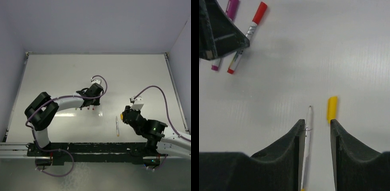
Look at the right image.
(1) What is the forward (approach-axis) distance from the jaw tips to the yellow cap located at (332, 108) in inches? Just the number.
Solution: 2.8
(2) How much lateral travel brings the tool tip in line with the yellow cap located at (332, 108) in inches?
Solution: right 0.8
